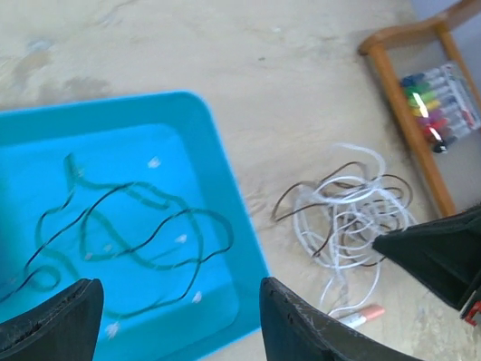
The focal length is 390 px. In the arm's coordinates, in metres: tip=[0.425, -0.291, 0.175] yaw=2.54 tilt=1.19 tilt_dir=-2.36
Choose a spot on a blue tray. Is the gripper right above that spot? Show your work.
Blue tray: pixel (91, 185)
Where the gripper would land: (98, 316)
Gap right in the picture ≈ -0.015 m
Gap up in the picture ≈ 0.098 m
Picture right, in the arm's axes = (cos(yaw), sin(yaw)) = (cos(2.54), sin(2.54)) = (-0.824, 0.566)
Picture up, in the arm's axes = (-sin(yaw), cos(yaw)) = (-0.566, -0.824)
Move = gap right × picture right + gap up × picture up = -0.015 × (-0.824, 0.566) + 0.098 × (-0.566, -0.824) = (-0.043, -0.089) m
Goal = tip + move = (0.425, -0.291) + (-0.043, -0.089) = (0.382, -0.380) m
Length of the move = √((-0.043)² + (-0.089)²) = 0.099 m
Lined up (within 0.02 m)? 0.099 ≥ 0.02, so no
